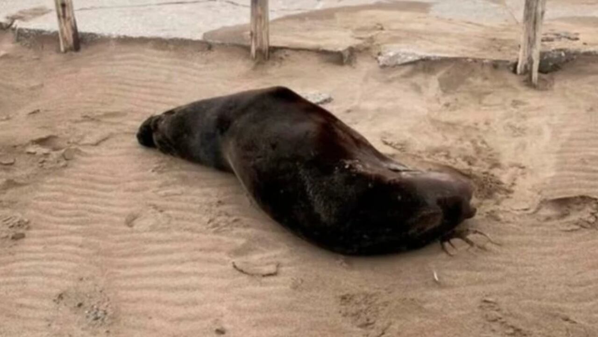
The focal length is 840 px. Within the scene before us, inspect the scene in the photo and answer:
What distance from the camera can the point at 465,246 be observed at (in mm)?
5035

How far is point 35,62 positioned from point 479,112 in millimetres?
4201

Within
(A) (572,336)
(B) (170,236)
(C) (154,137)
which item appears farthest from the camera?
(C) (154,137)

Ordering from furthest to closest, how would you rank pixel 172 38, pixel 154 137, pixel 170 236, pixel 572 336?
pixel 172 38, pixel 154 137, pixel 170 236, pixel 572 336

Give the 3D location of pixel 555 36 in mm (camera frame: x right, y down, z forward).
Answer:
(2351, -1207, 7664)

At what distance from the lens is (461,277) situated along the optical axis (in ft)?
15.8

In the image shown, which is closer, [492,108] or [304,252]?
[304,252]

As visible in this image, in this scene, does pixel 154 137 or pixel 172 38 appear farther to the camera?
pixel 172 38

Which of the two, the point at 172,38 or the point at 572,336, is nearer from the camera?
the point at 572,336

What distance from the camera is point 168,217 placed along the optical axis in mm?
5547

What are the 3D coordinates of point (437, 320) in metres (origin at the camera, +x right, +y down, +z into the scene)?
(0.74, 0.81, 4.48)

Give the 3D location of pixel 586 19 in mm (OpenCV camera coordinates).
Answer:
(2798, -1450, 8141)

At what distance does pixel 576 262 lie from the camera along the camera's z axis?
491cm

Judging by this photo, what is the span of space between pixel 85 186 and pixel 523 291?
3.12 meters

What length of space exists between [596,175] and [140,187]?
10.5ft

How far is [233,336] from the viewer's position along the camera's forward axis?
443 centimetres

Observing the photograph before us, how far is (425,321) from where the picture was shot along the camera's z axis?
447 cm

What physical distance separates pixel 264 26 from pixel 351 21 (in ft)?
3.92

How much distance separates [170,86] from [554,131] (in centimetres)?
330

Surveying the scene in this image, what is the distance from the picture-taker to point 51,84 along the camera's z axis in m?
7.61

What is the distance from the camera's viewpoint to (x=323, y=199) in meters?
4.84

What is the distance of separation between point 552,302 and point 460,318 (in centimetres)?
53

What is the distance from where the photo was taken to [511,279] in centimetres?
478
